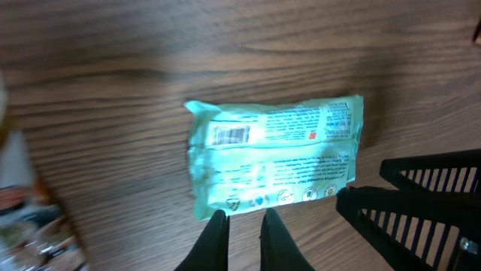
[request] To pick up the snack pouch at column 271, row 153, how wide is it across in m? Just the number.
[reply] 0.069
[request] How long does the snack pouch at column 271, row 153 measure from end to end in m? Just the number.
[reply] 0.121
